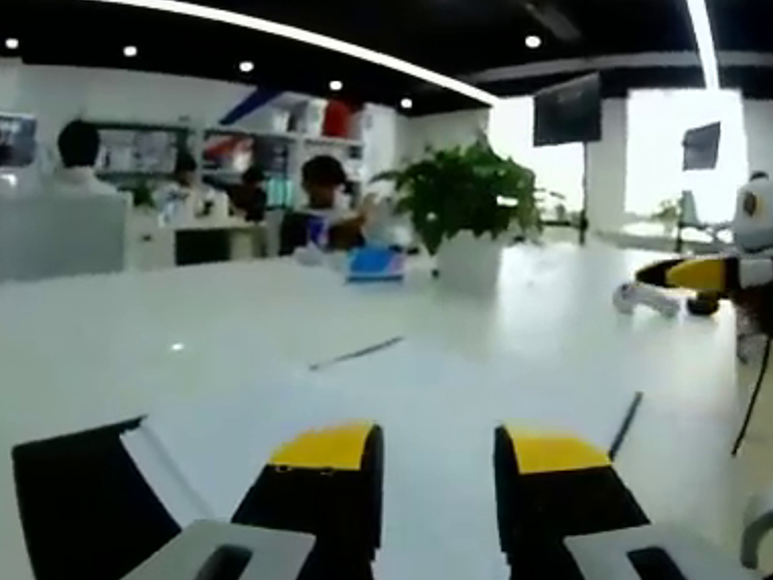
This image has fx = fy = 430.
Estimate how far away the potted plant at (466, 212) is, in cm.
85.3
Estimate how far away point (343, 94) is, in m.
6.124
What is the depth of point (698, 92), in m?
4.346
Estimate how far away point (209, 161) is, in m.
4.532
